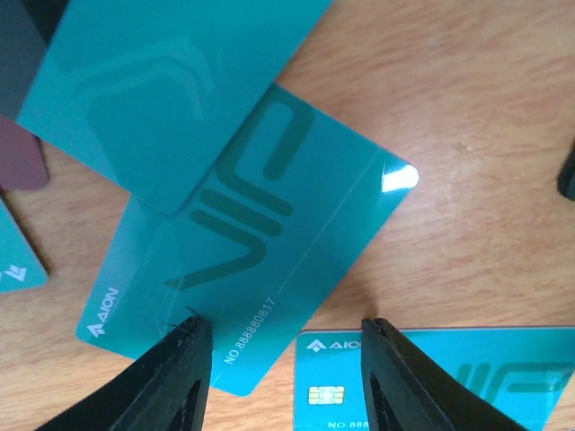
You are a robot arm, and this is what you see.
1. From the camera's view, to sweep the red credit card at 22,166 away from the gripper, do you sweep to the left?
yes
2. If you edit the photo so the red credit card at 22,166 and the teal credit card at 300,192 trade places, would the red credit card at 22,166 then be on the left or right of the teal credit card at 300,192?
right
